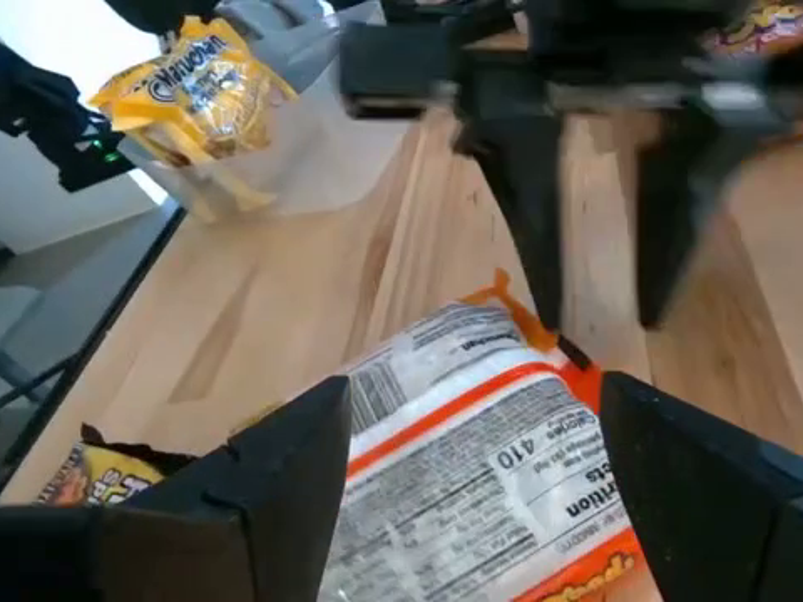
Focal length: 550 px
| the packet at pixel [472, 485] observed depth (inches) | 6.4 |
| wrist frame vert delta from the tool axis to the packet at pixel [472, 485] (inches) | down 2.1 |
